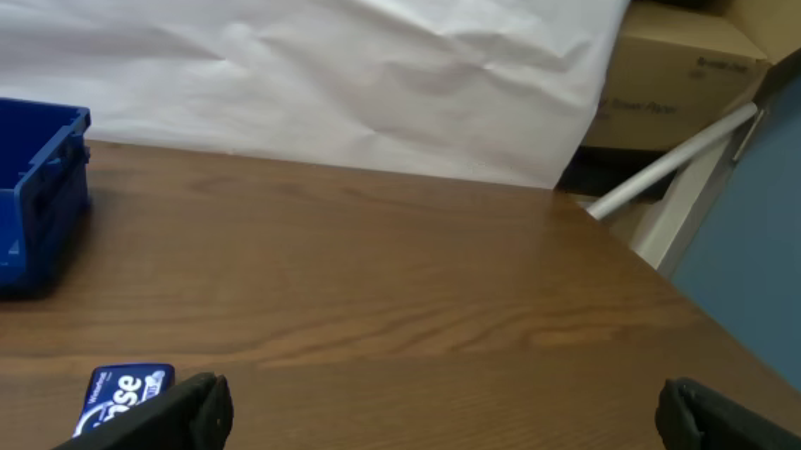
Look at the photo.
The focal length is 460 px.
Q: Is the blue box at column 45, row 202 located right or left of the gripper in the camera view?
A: Left.
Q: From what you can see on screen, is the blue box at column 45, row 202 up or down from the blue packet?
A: Up.
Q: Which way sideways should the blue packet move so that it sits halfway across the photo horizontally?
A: Right.
